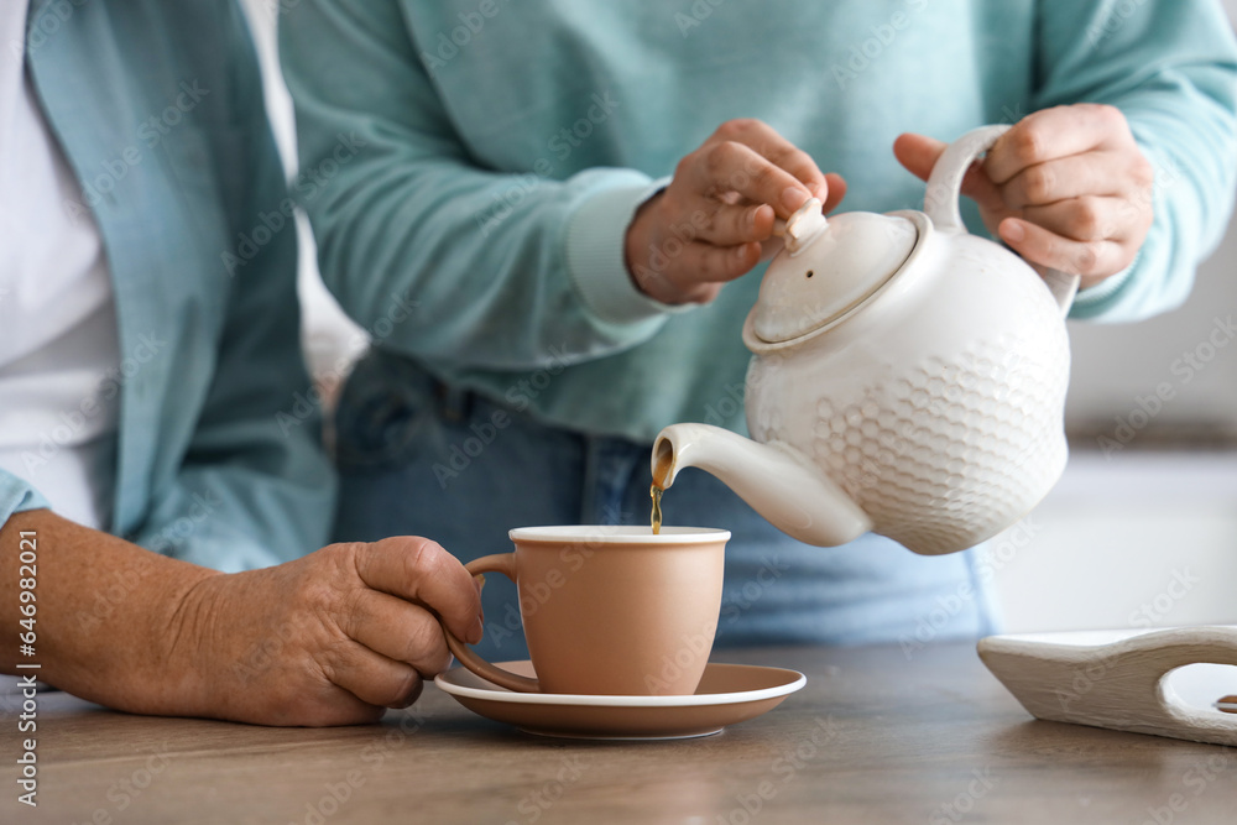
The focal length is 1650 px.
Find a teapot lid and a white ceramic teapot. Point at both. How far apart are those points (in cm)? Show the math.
Teapot lid: pixel (828, 269), depth ≈ 66.2 cm
White ceramic teapot: pixel (894, 379), depth ≈ 64.8 cm
Difference across the image ≈ 5.1 cm
Depth difference = 66.2 − 64.8 = 1.4 cm
Straight-line distance = √(difference across the image² + depth difference²) = √(5.1² + 1.4²) = 5.3 cm
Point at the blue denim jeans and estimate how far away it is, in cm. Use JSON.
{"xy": [607, 481], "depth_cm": 96.7}
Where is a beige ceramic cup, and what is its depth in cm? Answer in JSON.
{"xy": [610, 609], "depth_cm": 66.7}
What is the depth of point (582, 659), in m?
0.68
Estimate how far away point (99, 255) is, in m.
0.91
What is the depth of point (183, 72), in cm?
100.4
